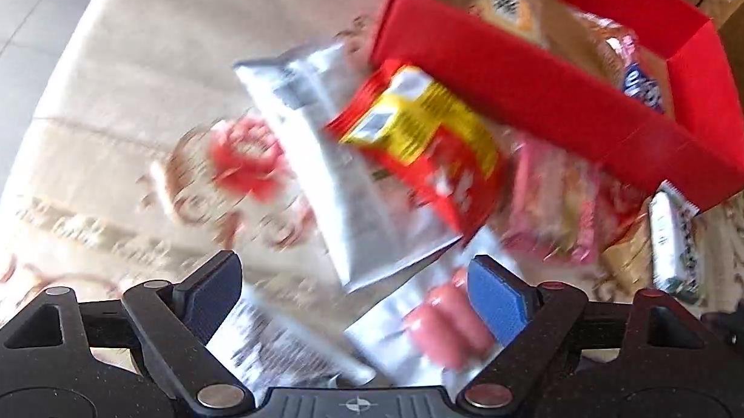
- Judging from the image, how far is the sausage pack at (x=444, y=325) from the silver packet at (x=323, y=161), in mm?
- About 96 millimeters, straight-line.
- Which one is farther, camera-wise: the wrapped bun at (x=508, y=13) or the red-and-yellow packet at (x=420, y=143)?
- The wrapped bun is the farther one.
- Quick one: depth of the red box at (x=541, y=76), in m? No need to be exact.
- 0.24 meters from the camera.
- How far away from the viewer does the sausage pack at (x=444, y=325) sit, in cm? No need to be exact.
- Depth: 20 centimeters.
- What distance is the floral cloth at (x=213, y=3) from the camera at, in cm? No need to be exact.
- 28 centimeters from the camera.
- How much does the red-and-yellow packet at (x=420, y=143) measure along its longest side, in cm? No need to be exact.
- I'd say 10 centimeters.
